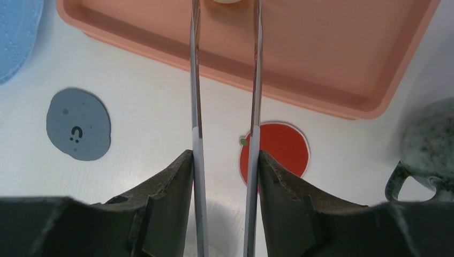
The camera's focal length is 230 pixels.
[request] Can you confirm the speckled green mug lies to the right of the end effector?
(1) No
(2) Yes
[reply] (2)
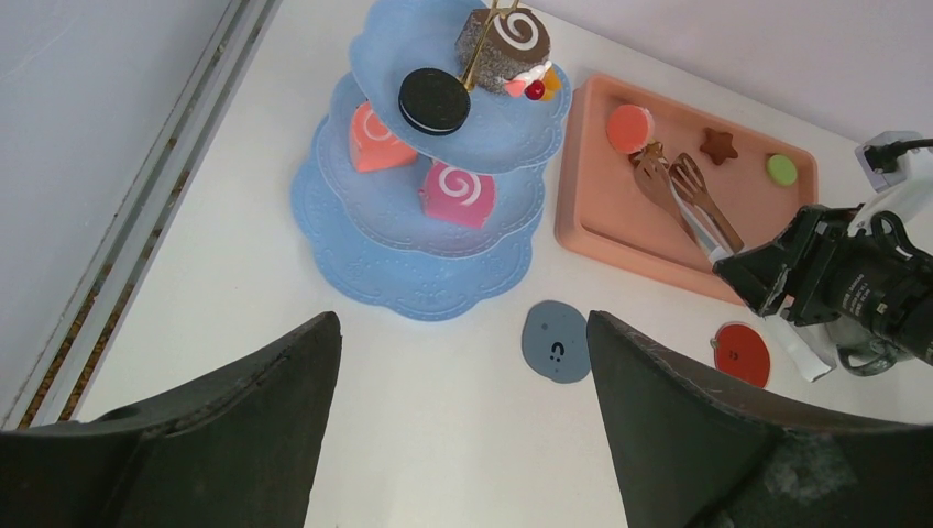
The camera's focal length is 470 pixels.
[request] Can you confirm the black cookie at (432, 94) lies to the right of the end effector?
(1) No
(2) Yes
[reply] (1)
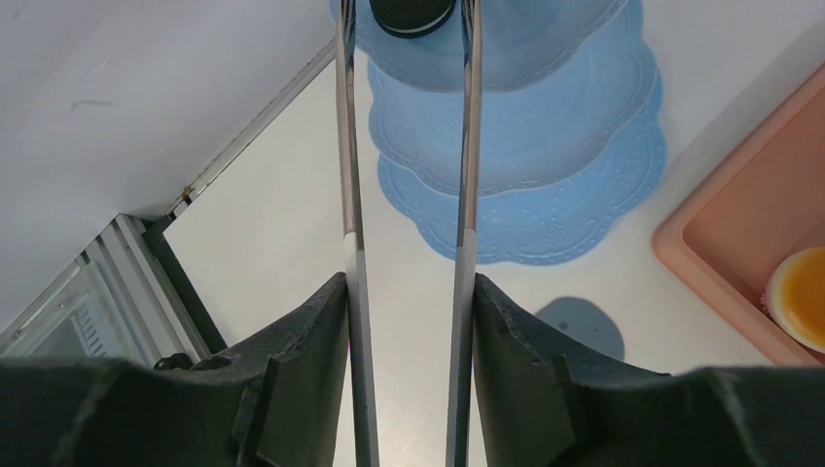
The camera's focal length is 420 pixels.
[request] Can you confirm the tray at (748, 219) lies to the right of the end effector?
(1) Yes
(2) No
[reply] (1)
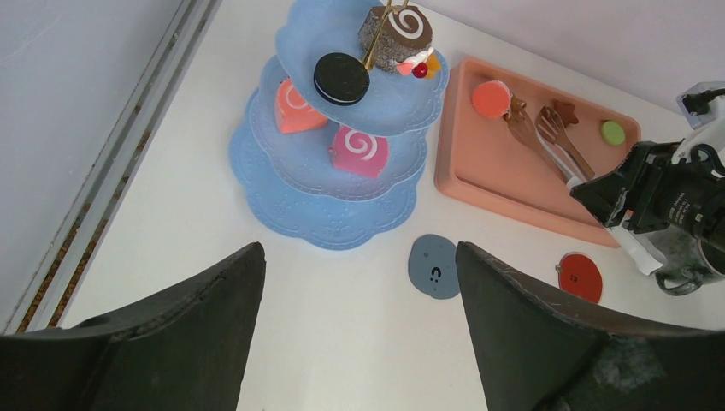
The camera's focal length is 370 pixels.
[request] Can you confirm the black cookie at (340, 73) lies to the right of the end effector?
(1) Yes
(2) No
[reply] (2)
